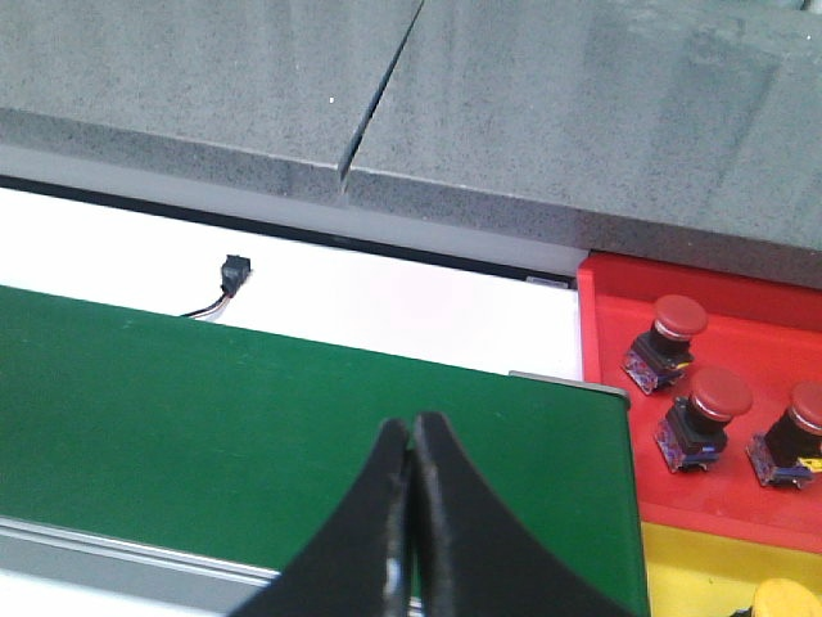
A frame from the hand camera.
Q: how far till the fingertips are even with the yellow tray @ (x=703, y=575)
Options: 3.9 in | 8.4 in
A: 8.4 in
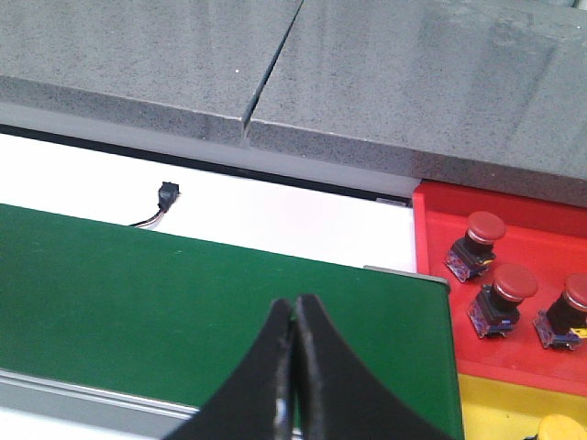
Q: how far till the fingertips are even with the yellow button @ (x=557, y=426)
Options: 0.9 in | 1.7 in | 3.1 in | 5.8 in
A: 5.8 in
